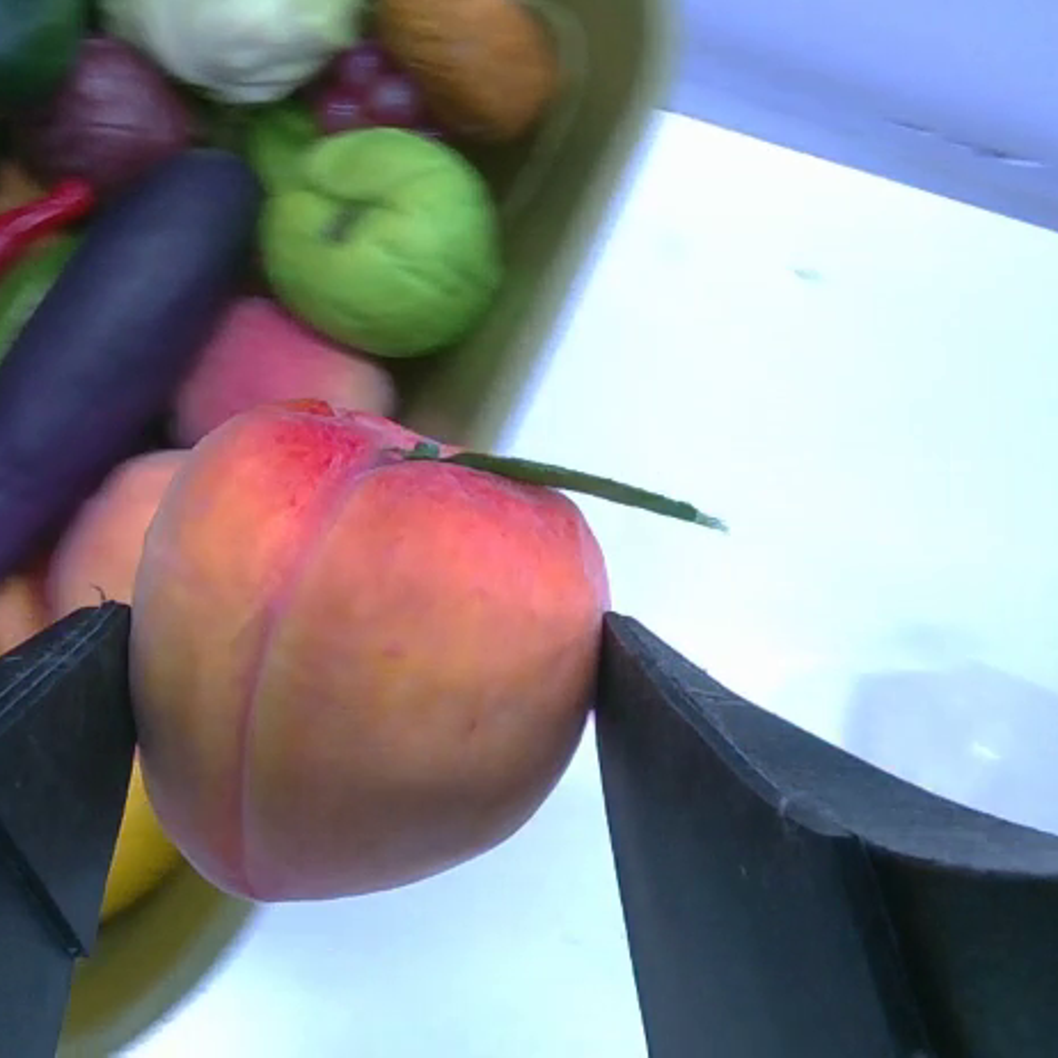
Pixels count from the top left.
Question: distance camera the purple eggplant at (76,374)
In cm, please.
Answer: 27.1

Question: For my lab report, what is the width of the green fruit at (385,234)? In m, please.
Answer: 0.069

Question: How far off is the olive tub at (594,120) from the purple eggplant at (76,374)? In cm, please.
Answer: 17.7

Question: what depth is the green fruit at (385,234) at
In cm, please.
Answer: 27.3

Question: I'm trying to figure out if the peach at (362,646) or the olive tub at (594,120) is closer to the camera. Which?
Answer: peach

